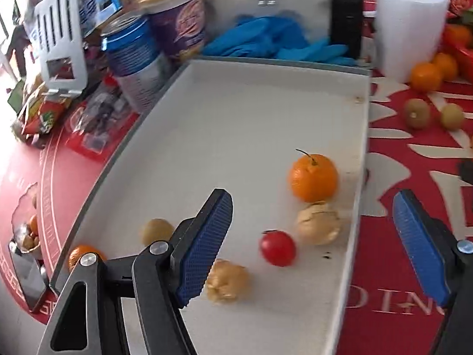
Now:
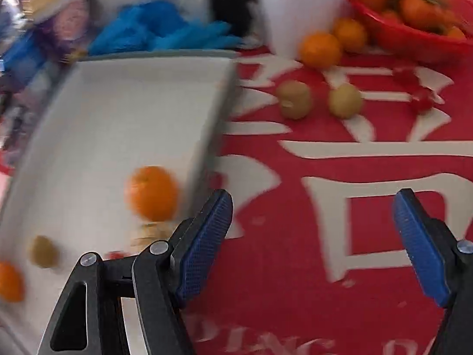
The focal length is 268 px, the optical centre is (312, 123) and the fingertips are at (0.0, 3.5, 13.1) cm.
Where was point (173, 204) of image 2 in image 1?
[335, 188]
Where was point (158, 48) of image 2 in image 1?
[289, 58]
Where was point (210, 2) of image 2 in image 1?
[329, 25]
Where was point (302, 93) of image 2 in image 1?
[424, 108]
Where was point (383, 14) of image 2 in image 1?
[470, 51]
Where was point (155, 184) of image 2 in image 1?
[325, 170]
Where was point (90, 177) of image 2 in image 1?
[221, 166]
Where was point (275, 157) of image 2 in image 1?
[404, 155]
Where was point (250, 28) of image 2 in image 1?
[361, 52]
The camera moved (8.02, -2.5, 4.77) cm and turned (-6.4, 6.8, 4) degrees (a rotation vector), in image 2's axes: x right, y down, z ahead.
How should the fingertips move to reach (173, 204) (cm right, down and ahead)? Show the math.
In image 1: (335, 188)
Lens distortion: too large to triangulate
Depth by eye ~ 14.3 cm
Right of the camera ~ -8.5 cm
Down from the camera ~ 4.9 cm
Offset = (right, down, depth) - fingertips = (-8.5, 4.9, 14.3) - (0.0, 3.5, 13.1) = (-8.5, 1.4, 1.2) cm
Between the fingers? no
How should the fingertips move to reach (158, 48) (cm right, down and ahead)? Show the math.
In image 1: (289, 58)
Lens distortion: too large to triangulate
Depth by eye ~ 21.3 cm
Right of the camera ~ -14.3 cm
Down from the camera ~ -7.0 cm
Offset = (right, down, depth) - fingertips = (-14.3, -7.0, 21.3) - (0.0, 3.5, 13.1) = (-14.3, -10.5, 8.2) cm
Between the fingers? no
